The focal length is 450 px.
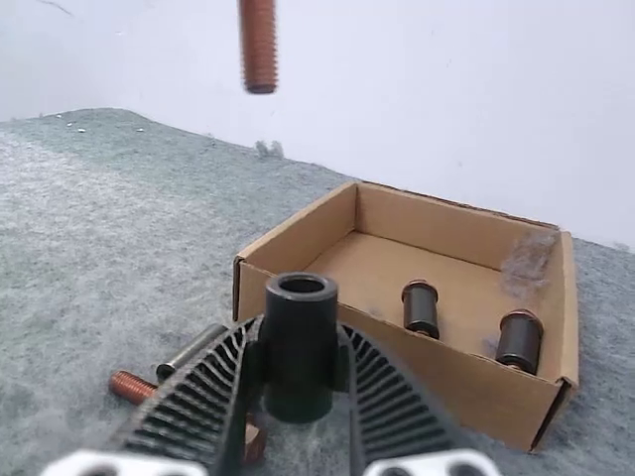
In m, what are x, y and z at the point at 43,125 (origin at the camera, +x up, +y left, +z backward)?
(0.140, 0.345, -0.576)

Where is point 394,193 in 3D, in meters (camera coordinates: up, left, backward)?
(0.031, -0.061, -0.337)

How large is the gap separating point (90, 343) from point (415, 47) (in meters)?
0.368

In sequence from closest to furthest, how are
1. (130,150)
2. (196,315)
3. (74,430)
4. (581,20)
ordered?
1. (74,430)
2. (196,315)
3. (581,20)
4. (130,150)

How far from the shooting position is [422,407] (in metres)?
0.091

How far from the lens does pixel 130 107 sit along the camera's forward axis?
65.2 cm

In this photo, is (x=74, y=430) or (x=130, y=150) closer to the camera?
(x=74, y=430)

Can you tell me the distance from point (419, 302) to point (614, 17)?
28.6 cm

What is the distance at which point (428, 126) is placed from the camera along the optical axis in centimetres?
44.5

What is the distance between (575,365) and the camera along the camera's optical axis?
0.179 m

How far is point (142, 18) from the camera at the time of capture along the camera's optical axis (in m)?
0.581

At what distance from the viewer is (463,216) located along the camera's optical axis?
12.58 inches

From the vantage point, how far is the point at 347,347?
114 mm

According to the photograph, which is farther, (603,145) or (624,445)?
(603,145)

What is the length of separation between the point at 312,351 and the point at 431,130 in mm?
376

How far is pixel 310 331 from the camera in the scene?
11.2 cm

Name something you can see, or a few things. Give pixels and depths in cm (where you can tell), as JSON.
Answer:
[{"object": "spare sleeve", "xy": [193, 352]}, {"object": "black sleeve", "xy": [300, 358], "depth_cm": 11.3}, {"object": "loose bolt", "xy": [130, 386], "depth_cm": 19.6}]

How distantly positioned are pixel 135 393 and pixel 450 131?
36.1cm
